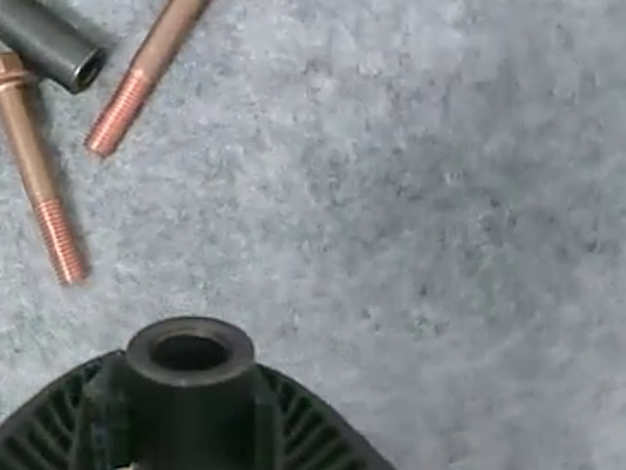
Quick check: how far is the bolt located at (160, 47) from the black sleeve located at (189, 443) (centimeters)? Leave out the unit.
16.5

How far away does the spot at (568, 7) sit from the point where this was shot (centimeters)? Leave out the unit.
27.3

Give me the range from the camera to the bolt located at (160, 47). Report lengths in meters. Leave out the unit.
0.247

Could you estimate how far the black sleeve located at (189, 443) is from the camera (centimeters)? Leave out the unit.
11.4

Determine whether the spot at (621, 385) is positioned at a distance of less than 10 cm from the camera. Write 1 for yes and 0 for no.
0

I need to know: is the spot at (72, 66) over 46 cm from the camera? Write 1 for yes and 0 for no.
0

